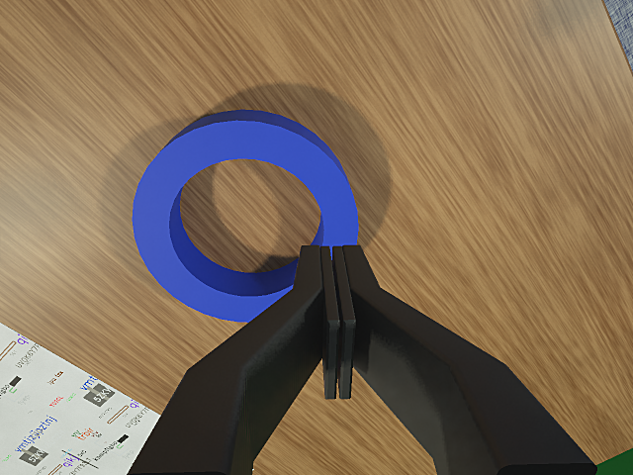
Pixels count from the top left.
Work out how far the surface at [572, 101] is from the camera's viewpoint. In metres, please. 0.224 m
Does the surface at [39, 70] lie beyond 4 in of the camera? Yes
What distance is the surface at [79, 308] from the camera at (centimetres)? 26.3 cm
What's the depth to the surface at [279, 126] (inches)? 7.8 in
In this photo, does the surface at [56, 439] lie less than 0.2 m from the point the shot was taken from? No
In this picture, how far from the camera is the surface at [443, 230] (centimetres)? 25.3 cm
